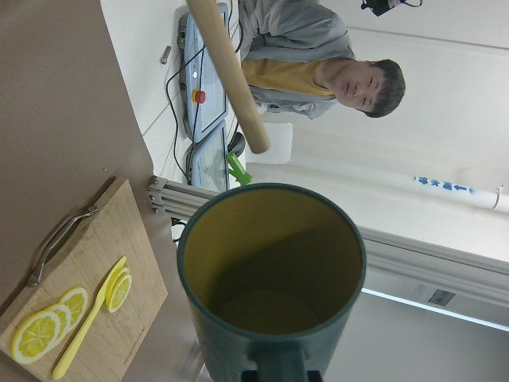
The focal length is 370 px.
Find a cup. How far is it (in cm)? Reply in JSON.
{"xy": [271, 255], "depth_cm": 20.1}
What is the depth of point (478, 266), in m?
0.492
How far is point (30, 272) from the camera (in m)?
0.402
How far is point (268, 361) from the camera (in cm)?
12.3
